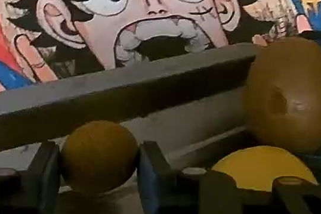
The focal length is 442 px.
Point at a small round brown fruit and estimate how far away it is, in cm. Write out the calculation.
Position in the image: (98, 158)
Opposite edges: (85, 124), (113, 189)
Size in the image = √((113 - 85)² + (189 - 124)²) = 71 px
Actual size ≈ 2.6 cm
Depth = focal length · actual size / size in the image = 442 · 2.6 / 71 = 16.2 cm
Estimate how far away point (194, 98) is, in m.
0.220
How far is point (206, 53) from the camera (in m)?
0.227
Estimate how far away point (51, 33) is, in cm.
22.2
